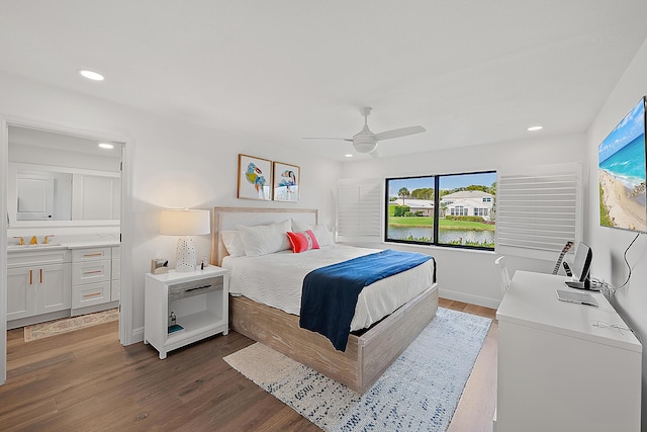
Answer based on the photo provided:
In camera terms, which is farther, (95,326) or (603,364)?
(95,326)

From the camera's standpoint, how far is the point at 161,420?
184 centimetres

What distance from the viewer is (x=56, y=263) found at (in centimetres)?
338

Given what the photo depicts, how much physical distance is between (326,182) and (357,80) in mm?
3219

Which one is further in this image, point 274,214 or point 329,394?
point 274,214

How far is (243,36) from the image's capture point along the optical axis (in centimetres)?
171

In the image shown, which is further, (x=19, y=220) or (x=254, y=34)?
(x=19, y=220)

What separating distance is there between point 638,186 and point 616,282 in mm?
948

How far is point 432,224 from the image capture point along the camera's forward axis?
4.84 meters

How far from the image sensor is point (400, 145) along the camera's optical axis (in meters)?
4.24

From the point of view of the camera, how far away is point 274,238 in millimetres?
3723

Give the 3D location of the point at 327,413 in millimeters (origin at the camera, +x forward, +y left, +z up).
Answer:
(1936, -25, -1366)

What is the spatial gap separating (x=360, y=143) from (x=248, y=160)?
1816 mm

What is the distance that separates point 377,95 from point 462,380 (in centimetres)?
255

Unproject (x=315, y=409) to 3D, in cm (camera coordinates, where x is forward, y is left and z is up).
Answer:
(197, 5, -136)

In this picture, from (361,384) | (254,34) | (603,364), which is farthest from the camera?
(361,384)

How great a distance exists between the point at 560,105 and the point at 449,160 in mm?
1846

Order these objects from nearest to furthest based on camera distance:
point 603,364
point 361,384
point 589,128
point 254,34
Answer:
point 603,364 → point 254,34 → point 361,384 → point 589,128

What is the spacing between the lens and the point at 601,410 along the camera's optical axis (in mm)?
1307

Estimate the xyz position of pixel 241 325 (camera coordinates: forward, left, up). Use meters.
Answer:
(3.10, 0.91, -1.21)

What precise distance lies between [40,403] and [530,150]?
561cm

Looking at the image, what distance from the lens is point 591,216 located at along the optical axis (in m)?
3.02

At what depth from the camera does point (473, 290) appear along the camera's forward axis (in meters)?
4.26
